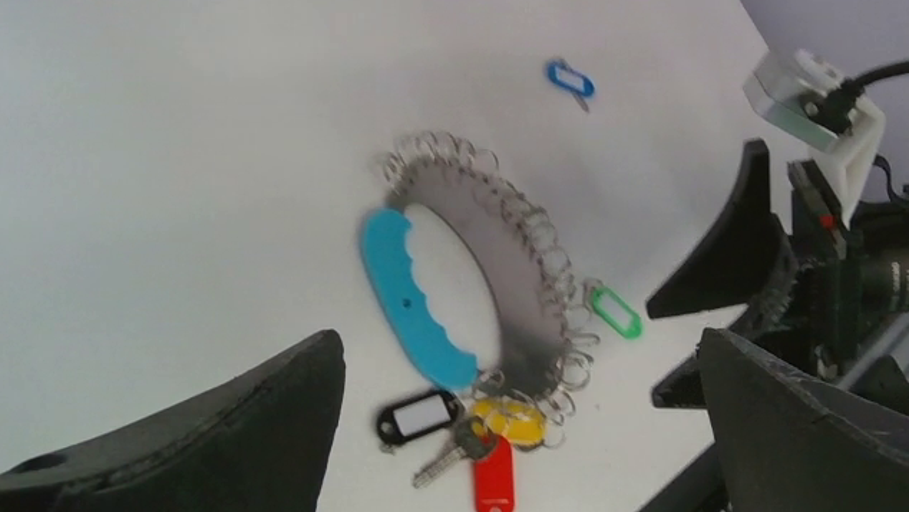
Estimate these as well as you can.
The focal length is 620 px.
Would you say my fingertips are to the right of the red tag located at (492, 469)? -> Yep.
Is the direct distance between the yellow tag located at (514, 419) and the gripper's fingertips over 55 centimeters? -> Nope.
